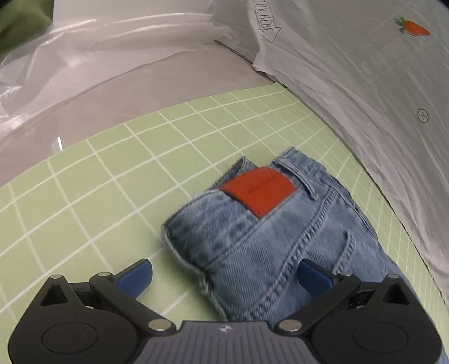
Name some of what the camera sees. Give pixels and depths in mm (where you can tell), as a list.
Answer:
- jeans (284, 245)
- green grid mat (92, 186): 189 mm

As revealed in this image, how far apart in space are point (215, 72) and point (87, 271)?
38.3cm

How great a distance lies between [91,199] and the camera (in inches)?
7.16

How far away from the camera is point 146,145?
23.9 centimetres

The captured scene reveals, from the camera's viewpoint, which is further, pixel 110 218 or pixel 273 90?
pixel 273 90

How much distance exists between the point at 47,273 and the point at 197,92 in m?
0.312

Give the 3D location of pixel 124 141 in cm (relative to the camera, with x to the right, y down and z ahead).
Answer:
(-11.3, -4.8, 23.2)

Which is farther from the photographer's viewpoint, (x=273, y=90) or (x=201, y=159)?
(x=273, y=90)

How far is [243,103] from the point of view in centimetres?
35.3

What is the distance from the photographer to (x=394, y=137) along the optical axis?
33.4 cm

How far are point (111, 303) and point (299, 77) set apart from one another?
46.2 cm

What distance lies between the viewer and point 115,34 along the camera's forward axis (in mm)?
295

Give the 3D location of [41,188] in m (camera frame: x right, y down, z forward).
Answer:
(-0.183, 0.000, 0.166)

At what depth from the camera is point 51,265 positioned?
0.442ft

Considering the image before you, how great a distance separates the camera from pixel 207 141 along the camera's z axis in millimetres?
274

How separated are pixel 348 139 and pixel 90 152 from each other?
435 millimetres

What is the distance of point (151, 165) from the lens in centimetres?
22.6

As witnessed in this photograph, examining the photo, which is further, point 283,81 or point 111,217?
point 283,81
